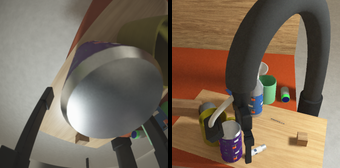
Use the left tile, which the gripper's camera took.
Operator: Length of the straight line joining the block @ x=81, y=139 and the can @ x=110, y=89? A rough figure will do.
Robot: 243 millimeters
Operator: Find the depth of the can @ x=110, y=89. A rough figure will do.
Robot: 37 millimeters
Operator: Could you estimate how far the surface at x=118, y=115 is from the camera? A rough figure will do.
Robot: 45 millimeters
Operator: closest to cam between the block @ x=81, y=139 and the mug @ x=164, y=44?
Robot: the mug
Operator: Tell me if the surface at x=111, y=19 is beyond 60 millimeters from the camera.
Robot: yes
